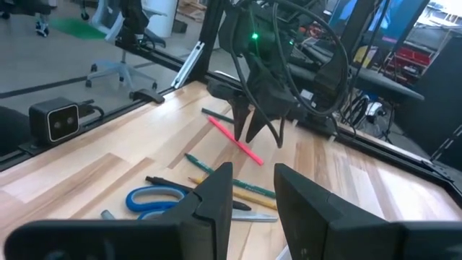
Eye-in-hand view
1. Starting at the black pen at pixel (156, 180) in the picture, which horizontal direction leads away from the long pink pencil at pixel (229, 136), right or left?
left
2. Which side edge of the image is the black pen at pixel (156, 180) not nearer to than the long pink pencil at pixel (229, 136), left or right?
right
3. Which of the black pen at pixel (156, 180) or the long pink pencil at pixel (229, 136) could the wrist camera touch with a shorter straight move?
the black pen
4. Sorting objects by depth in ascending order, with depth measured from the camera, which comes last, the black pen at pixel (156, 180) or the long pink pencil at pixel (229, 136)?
the long pink pencil
